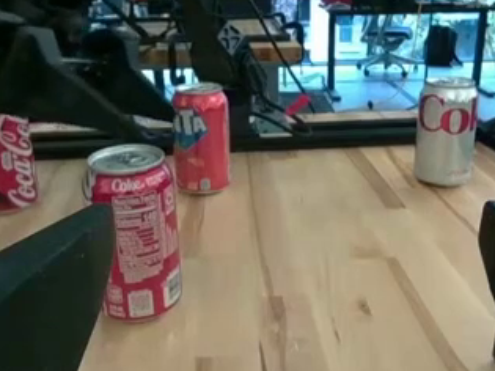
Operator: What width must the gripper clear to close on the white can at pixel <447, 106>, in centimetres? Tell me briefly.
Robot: About 6.5 cm.
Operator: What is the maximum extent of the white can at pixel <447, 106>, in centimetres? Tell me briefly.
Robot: It measures roughly 12.9 cm.
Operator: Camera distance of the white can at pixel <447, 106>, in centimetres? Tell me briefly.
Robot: About 59.4 cm from the camera.
